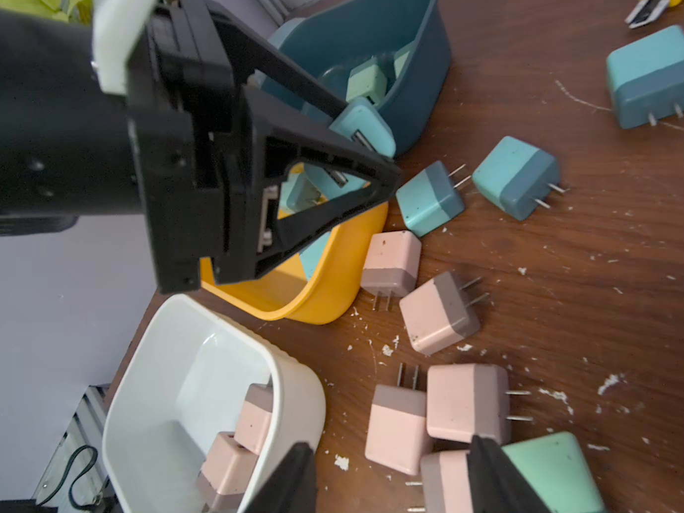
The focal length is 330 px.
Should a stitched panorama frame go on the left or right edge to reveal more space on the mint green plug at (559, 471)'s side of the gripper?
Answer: right
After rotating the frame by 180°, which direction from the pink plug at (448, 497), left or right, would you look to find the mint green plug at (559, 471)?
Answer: left
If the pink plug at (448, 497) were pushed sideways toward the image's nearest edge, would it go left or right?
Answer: right
